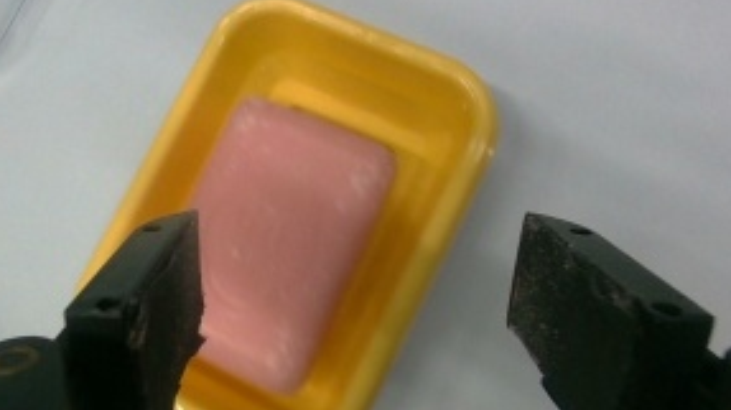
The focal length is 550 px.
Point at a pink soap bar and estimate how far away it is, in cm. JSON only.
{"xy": [296, 179], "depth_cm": 15.7}
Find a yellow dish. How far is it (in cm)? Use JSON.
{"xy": [289, 54], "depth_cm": 18.7}
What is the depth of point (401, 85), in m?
0.176
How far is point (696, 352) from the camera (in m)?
0.070
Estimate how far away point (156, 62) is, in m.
0.215
